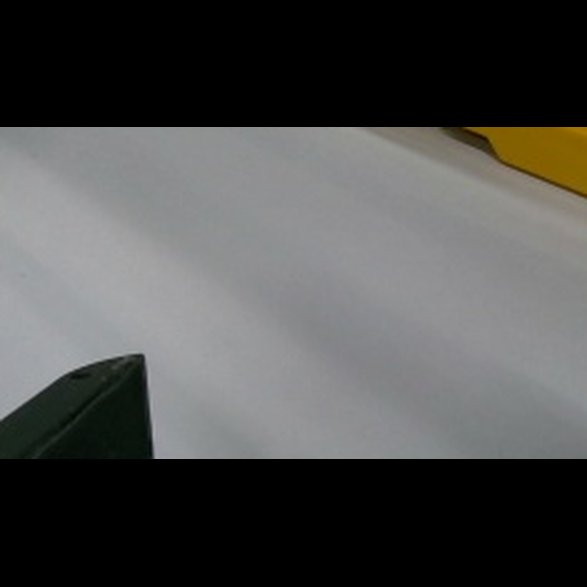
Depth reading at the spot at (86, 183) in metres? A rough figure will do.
0.23
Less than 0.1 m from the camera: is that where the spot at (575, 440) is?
no
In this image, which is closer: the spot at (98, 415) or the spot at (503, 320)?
spot at (98, 415)
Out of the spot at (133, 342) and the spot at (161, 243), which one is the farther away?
spot at (161, 243)
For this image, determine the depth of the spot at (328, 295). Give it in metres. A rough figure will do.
0.18
